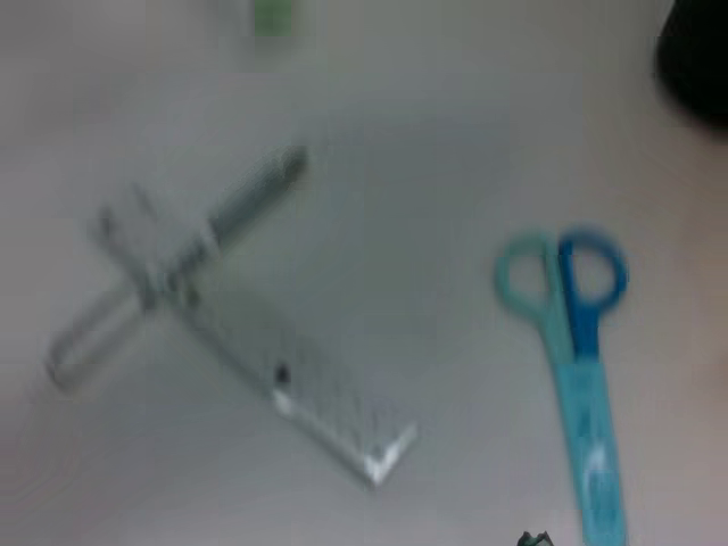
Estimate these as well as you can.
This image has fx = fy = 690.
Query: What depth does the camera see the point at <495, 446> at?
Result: 258 mm.
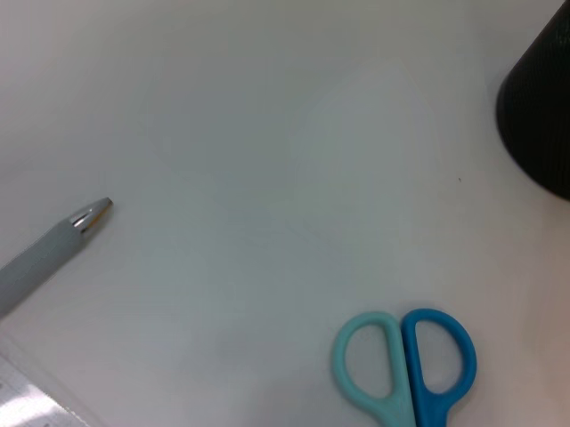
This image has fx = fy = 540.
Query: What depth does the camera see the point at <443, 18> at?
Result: 261 mm.
